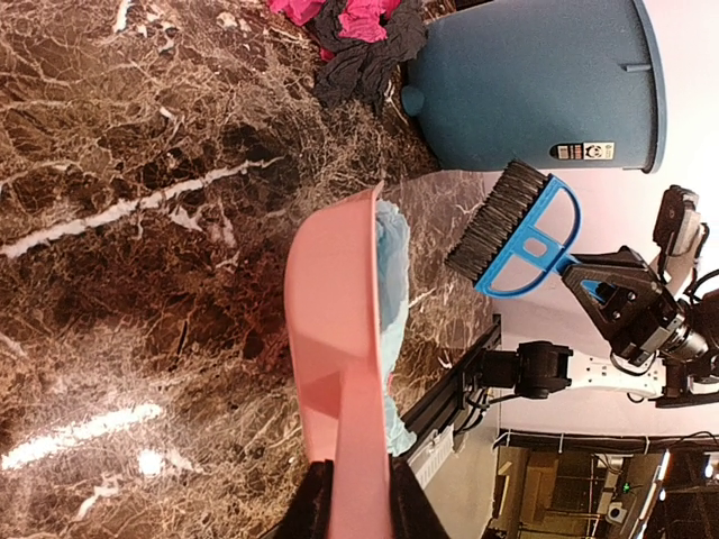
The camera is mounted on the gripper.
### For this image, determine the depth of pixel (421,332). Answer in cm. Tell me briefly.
Looks like 42.0 centimetres.

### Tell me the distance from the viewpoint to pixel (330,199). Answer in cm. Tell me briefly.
Estimated at 28.5 centimetres.

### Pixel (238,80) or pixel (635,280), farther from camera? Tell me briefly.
Pixel (635,280) is more distant.

